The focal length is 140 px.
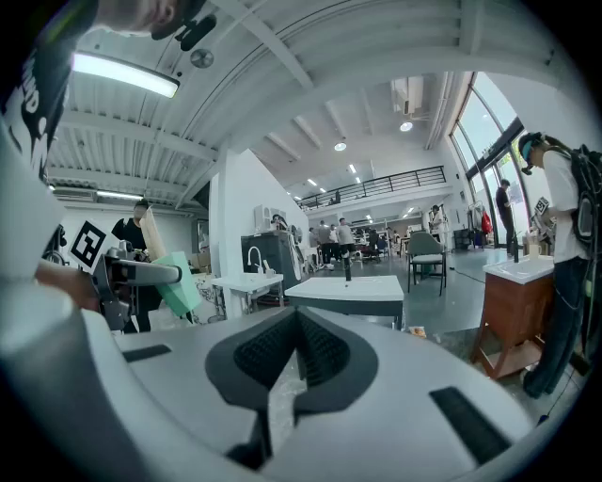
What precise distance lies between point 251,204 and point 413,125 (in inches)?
275.87

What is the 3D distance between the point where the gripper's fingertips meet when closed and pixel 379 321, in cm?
118.2

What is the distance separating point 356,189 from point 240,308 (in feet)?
23.322

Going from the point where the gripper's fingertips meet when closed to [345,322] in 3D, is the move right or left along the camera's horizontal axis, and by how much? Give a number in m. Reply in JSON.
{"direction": "right", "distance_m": 0.036}

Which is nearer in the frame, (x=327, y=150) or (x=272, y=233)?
(x=272, y=233)

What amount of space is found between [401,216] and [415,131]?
3.891 m

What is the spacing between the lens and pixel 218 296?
5.894 ft

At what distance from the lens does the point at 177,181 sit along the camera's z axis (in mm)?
2603

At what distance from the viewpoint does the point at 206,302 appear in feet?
5.300

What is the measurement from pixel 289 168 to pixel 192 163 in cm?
617.0

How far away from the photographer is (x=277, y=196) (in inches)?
166.97

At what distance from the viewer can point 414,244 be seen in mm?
1487

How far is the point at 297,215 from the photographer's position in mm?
5083

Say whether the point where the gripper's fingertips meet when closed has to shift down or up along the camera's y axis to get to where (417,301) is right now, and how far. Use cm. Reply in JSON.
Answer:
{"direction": "down", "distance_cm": 68.9}

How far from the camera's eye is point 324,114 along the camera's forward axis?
4.404 metres

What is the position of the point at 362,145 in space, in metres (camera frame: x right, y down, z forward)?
(2.954, -4.447, 5.754)

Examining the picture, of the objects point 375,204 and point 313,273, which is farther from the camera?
point 375,204

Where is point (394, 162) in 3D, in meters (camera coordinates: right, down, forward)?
(4.393, -3.569, 5.470)

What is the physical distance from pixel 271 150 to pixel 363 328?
7.700 metres

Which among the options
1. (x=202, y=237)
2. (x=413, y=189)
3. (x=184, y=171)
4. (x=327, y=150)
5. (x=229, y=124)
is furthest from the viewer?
(x=327, y=150)

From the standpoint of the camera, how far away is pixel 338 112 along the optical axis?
424.8cm

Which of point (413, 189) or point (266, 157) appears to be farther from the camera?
point (266, 157)

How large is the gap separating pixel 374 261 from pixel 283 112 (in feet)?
16.189

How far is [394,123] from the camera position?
4.326 metres

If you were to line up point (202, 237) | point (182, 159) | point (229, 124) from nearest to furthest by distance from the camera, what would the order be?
1. point (229, 124)
2. point (182, 159)
3. point (202, 237)

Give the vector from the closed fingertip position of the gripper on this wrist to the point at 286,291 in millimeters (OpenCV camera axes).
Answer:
(-88, 298, 805)

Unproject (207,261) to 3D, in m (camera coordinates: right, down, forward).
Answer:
(-1.760, 0.426, 2.390)
